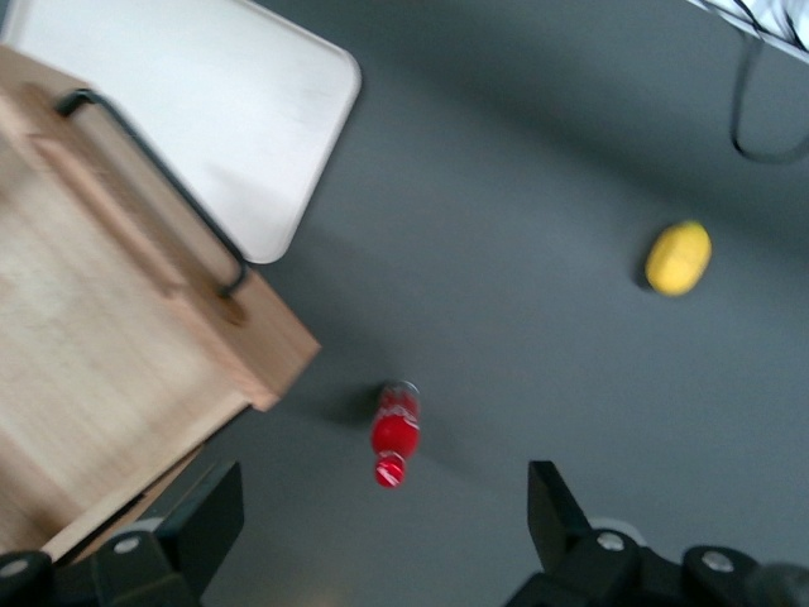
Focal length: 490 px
depth reading for the handle at x=77, y=98 (inches):
12.3
the handle at x=77, y=98 L/R:
left
tool-frame up/down offset to the handle at x=77, y=98 (inches; count down as positive):
-6.5
